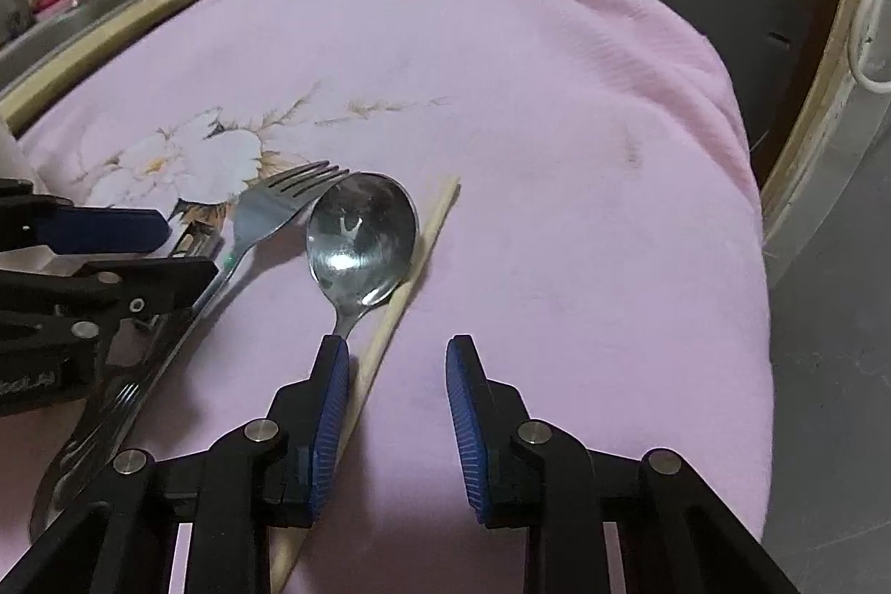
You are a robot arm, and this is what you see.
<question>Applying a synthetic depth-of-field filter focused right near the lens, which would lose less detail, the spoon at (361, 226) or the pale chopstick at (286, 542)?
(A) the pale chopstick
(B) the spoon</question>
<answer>(A) the pale chopstick</answer>
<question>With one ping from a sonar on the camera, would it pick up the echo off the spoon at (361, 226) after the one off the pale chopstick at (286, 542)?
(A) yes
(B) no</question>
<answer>(A) yes</answer>
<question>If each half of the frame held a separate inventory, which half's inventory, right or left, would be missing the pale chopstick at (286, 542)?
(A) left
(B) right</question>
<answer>(B) right</answer>
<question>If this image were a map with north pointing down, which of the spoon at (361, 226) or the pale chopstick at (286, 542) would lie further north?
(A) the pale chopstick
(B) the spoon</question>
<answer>(A) the pale chopstick</answer>
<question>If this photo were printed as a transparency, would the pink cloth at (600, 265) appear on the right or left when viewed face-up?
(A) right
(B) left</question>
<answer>(A) right</answer>
